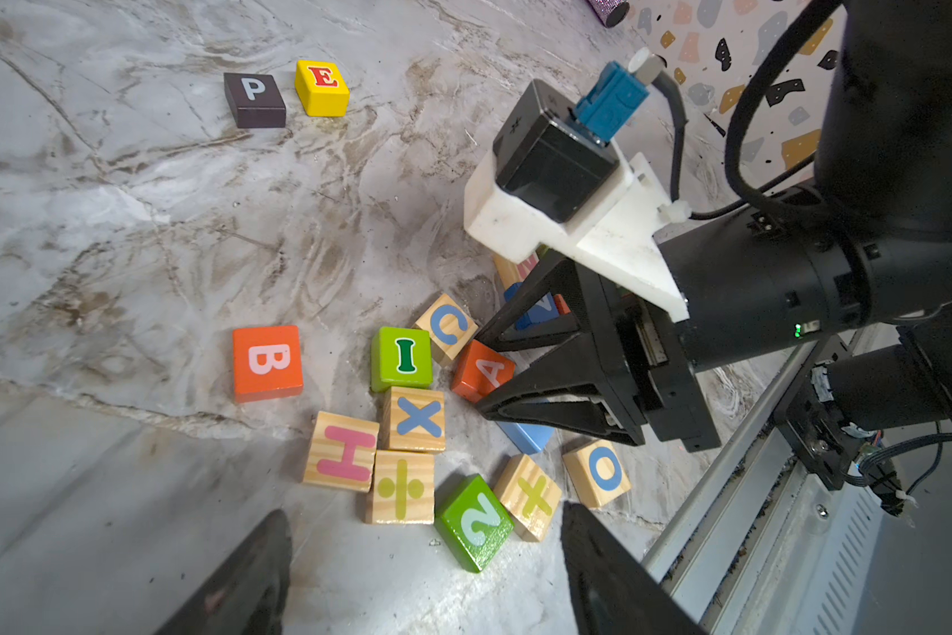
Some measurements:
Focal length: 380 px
### Edge to edge, how wide is the green block seen at (473, 521)?
A: 5 centimeters B: 3 centimeters C: 7 centimeters
B

### Tell me how far into the scene the plain light blue block seen at (529, 436) sits, measured from the camera.
A: 45 centimeters B: 10 centimeters C: 93 centimeters D: 21 centimeters
D

### how far is the plain light blue block seen at (529, 436) from the green block seen at (473, 521) in real life
A: 23 centimeters B: 11 centimeters C: 6 centimeters
C

